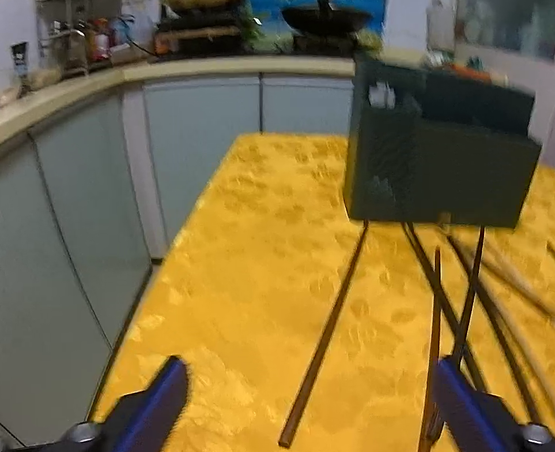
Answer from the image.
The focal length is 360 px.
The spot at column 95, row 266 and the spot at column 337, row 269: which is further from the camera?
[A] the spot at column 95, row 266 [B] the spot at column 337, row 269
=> [A]
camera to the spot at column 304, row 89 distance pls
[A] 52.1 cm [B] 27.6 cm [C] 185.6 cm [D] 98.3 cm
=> [D]
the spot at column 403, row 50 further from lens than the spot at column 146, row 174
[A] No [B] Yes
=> [B]
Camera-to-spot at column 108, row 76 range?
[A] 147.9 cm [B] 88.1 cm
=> [B]
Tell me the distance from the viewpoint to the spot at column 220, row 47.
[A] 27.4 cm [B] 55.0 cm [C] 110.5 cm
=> [C]
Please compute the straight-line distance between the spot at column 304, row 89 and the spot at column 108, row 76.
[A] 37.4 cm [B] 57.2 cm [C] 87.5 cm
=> [B]
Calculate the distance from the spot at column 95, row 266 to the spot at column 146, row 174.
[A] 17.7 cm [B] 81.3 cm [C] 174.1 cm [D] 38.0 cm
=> [D]
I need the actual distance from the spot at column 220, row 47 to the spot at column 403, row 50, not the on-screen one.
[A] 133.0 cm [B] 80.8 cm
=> [B]
